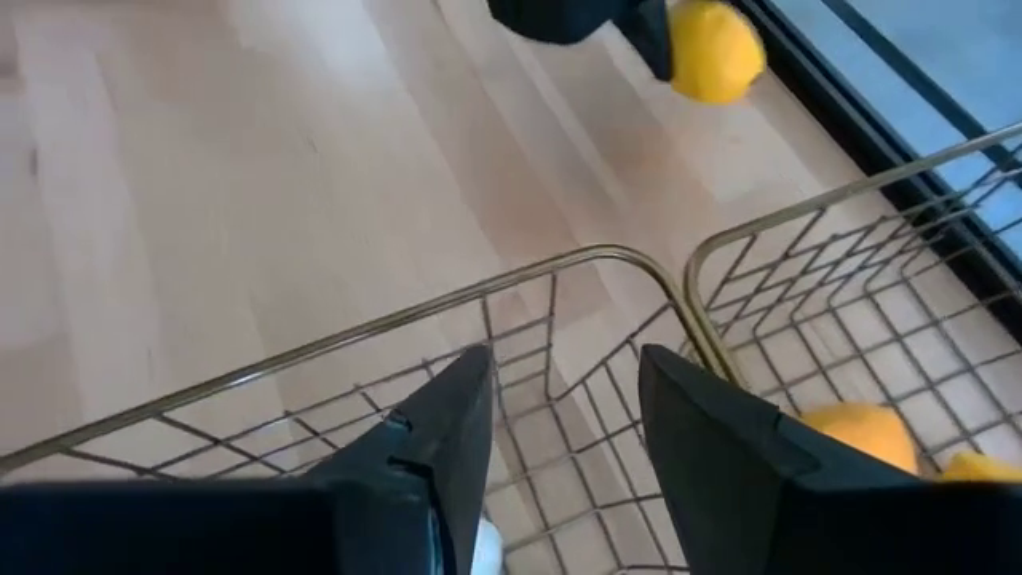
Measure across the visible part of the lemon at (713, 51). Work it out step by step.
Physical size ≈ 5.3 cm
Edges: (673, 51), (764, 51)
Size in the image = 764 - 673 = 91 px
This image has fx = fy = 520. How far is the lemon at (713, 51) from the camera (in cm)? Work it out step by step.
Depth = focal length * physical size / size in the image = 520 * 5.3 / 91 = 30.3 cm
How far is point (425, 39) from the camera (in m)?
0.380
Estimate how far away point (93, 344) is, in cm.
28.8
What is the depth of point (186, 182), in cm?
32.9
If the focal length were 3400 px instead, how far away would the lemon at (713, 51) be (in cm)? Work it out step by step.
Depth = focal length * physical size / size in the image = 3400 * 5.3 / 91 = 198.0 cm
